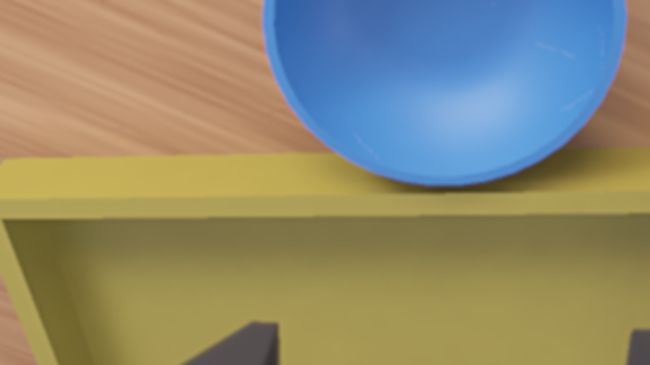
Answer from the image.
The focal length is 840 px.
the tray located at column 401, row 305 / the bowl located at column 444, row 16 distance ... 11.4 cm
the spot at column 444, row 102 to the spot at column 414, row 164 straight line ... 2.2 cm
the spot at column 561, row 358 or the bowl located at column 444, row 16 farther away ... The spot at column 561, row 358
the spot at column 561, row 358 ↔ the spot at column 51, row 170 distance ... 19.3 cm
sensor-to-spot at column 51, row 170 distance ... 28.7 cm
